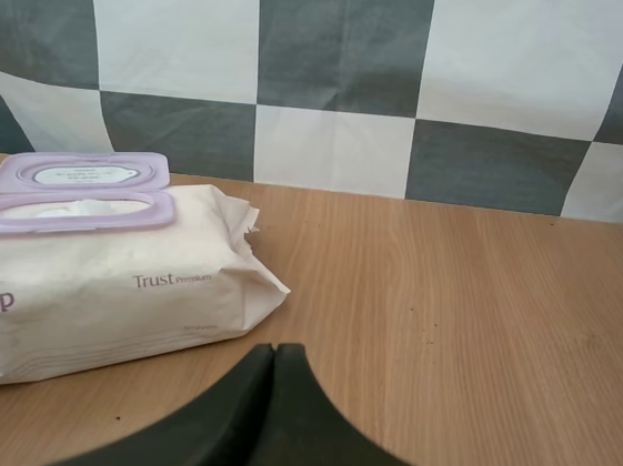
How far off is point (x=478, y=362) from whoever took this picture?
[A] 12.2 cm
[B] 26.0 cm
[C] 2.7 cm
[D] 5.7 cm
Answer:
[B]
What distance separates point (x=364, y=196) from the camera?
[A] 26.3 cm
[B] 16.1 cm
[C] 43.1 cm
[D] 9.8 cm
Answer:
[C]
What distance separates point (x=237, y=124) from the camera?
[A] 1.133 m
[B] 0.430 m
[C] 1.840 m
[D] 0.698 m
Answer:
[B]
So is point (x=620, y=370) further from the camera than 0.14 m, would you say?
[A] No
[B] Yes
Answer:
[B]
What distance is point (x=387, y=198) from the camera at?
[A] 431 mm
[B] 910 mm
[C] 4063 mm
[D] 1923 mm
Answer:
[A]
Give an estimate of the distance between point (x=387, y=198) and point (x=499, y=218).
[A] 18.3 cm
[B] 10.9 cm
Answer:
[B]
